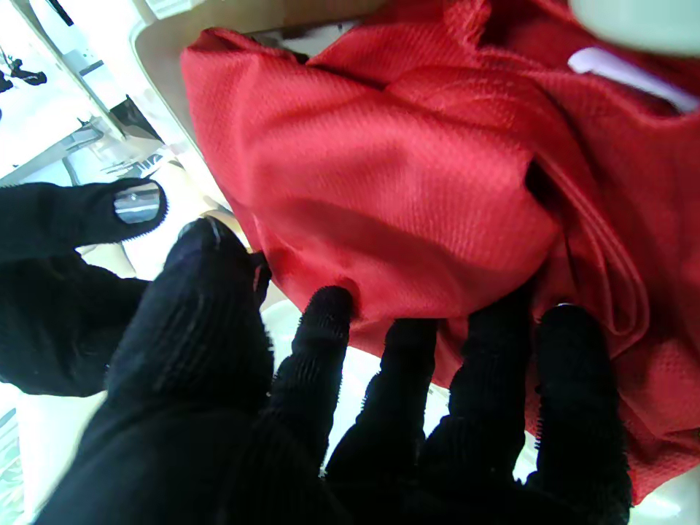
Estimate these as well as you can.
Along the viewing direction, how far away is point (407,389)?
around 12.3 cm
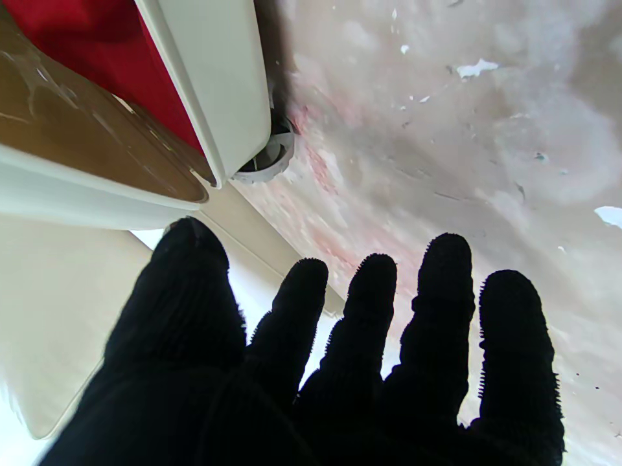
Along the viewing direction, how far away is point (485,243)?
around 17.7 cm
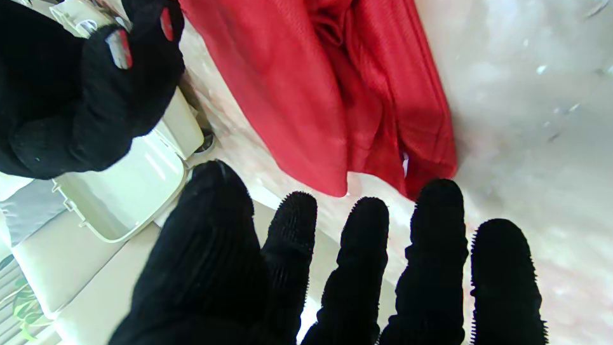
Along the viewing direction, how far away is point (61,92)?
around 16.9 cm
